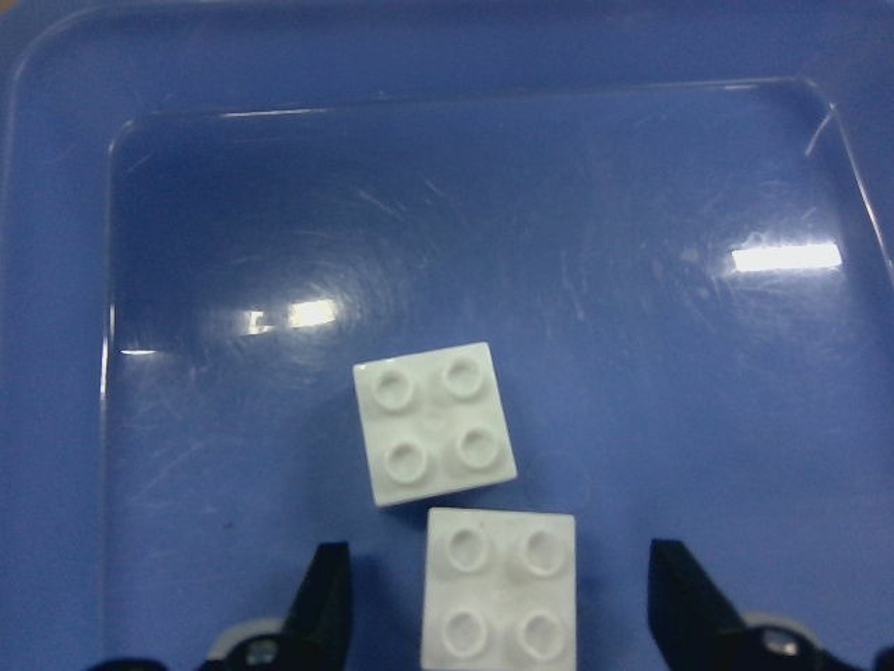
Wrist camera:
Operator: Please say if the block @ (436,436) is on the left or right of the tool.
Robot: Left
